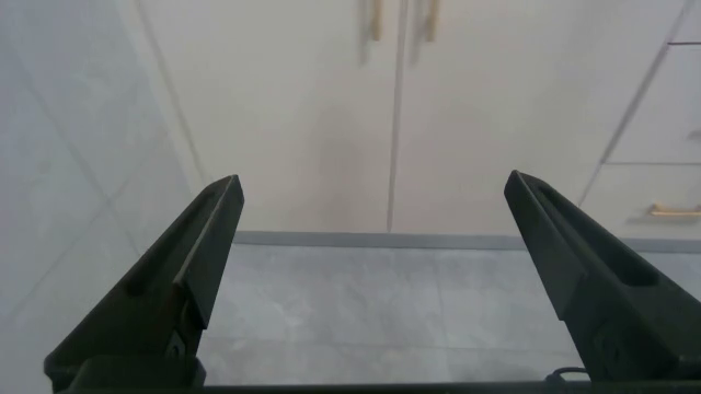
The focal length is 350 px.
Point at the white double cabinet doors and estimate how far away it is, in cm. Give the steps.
Position in the image: (297, 120)
Endpoints: (184, 117), (621, 117)
Span in pixels = 621 - 184 = 437 px
Physical span ≈ 77.8 cm
Distance = focal length × physical span / span in pixels = 350 × 77.8 / 437 = 62.3 cm
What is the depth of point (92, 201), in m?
0.493
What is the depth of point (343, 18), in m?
0.523
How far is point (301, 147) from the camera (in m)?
0.683
